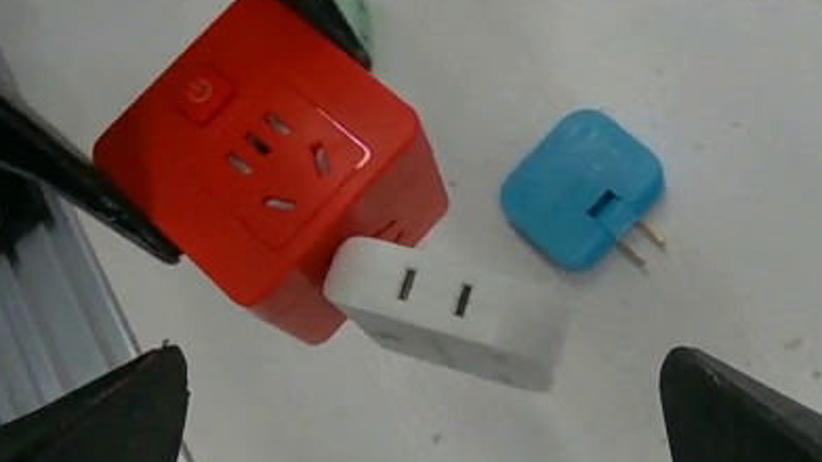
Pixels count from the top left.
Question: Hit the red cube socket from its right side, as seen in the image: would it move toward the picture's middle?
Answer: No

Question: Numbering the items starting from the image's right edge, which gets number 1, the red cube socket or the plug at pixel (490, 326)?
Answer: The plug

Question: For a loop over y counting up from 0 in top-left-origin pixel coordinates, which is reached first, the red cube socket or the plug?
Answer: The red cube socket

